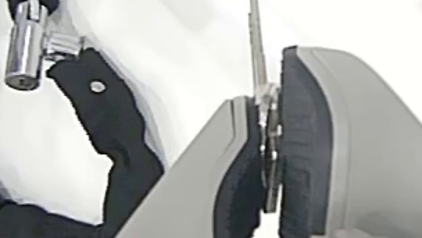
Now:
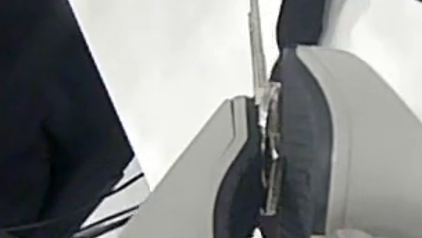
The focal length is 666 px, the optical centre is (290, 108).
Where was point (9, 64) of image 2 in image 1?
out of view
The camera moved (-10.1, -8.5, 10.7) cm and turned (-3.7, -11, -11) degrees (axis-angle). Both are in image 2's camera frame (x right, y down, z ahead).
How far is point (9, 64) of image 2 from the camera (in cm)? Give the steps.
Same point in image 1: out of view, so can't triangulate
Estimated depth ≈ 54.8 cm
